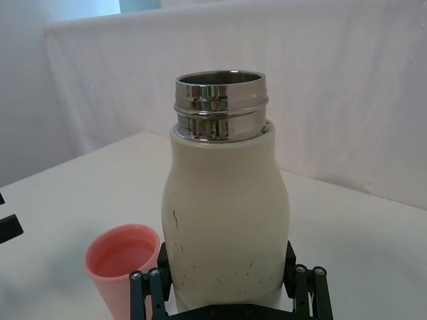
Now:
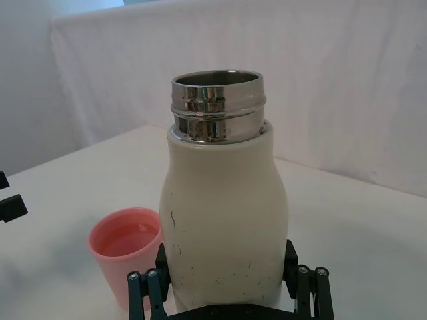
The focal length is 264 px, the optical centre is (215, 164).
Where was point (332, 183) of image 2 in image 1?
[328, 193]
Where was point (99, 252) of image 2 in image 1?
[95, 272]
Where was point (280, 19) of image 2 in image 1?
[276, 30]
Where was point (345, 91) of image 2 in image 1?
[341, 103]
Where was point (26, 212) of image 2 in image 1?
[21, 232]
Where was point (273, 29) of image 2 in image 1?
[268, 41]
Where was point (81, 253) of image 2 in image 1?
[77, 267]
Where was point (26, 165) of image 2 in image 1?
[21, 171]
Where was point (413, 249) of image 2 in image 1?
[408, 262]
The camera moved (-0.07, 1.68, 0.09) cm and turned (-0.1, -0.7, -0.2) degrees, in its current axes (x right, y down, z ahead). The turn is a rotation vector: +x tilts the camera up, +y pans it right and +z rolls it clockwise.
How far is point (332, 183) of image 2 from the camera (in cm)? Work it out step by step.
Match in image 1: (328, 193)
Lens distortion: small
Corrected for the turn = (328, 193) rotated by (0.1, 0.7, 0.2) degrees = (332, 193)
Shift in y = 193 - 183 = 10 px
Pixels from centre = 193 - 164 = 29 px
Depth = (focal length * move down - pixels from centre * move ahead) / shift = (264 * 1.68 - 29 * 0.09) / 10 = (443.52 - 2.61) / 10 = 440.91 / 10 = 44.1 cm
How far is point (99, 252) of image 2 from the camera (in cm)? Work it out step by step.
Match in image 1: (95, 272)
Lens distortion: small
Corrected for the turn = (95, 272) rotated by (0.1, 0.7, 0.2) degrees = (99, 270)
Shift in y = 270 - 252 = 18 px
Pixels from centre = 270 - 164 = 106 px
Depth = (focal length * move down - pixels from centre * move ahead) / shift = (264 * 1.68 - 106 * 0.09) / 18 = (443.52 - 9.54) / 18 = 433.98 / 18 = 24.1 cm
